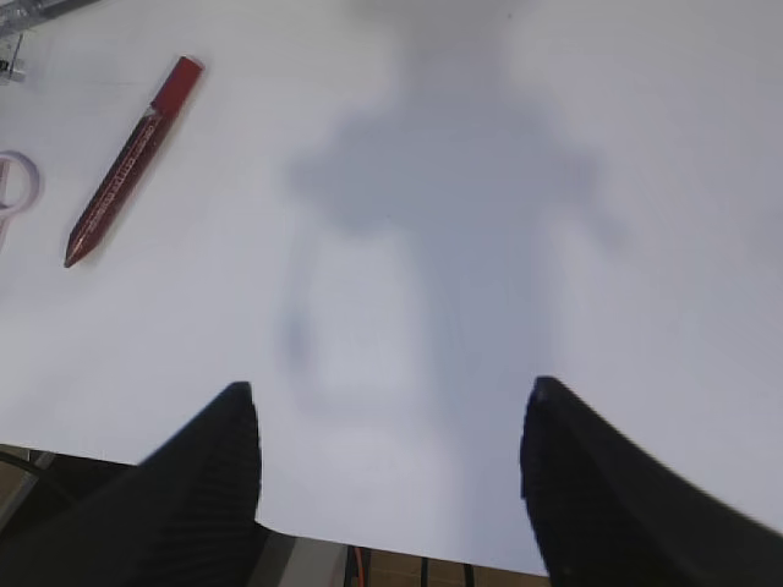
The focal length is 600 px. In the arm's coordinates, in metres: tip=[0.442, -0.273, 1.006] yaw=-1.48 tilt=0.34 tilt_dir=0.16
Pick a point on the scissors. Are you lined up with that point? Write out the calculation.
Scissors: pixel (9, 158)
Where the gripper would land: (390, 281)
Error right in the image ≈ -0.209 m
Error up in the image ≈ 0.068 m
Image right, in the arm's axes = (cos(yaw), sin(yaw)) = (cos(-1.48), sin(-1.48)) = (0.091, -0.996)
Image up, in the arm's axes = (-sin(yaw), cos(yaw)) = (0.996, 0.091)
Move = error right × image right + error up × image up = -0.209 × (0.091, -0.996) + 0.068 × (0.996, 0.091) = (0.049, 0.214) m
New position = tip + move = (0.442, -0.273) + (0.049, 0.214) = (0.491, -0.059) m
Length of the move = √(0.049² + 0.214²) = 0.220 m
Lined up (within 0.02 m)? 0.220 ≥ 0.02, so no
